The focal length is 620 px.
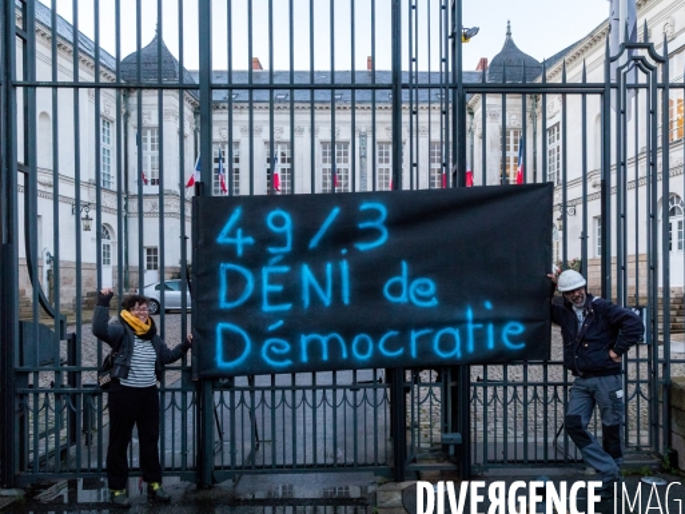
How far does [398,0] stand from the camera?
531 centimetres

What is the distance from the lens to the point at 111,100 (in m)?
17.9

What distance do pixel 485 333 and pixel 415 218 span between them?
1109 mm

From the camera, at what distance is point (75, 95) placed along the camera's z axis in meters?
5.22

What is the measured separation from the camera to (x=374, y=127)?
17.1 feet

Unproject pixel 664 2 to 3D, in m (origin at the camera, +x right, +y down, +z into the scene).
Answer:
(10.41, -8.25, 19.84)

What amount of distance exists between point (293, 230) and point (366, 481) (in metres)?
2.26

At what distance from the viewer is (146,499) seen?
16.7 ft

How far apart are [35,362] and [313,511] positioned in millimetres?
2724

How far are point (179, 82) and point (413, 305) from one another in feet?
8.85

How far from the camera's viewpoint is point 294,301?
510 centimetres

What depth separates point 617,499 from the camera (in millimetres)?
4785

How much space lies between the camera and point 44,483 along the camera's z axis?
549 centimetres

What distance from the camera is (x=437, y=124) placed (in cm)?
1127

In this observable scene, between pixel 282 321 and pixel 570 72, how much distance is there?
1778 cm

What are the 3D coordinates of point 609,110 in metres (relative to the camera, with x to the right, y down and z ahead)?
(2.32, -1.28, 5.35)

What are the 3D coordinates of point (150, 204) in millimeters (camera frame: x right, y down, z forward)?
(-4712, -1278, 15490)

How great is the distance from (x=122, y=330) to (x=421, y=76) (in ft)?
11.9
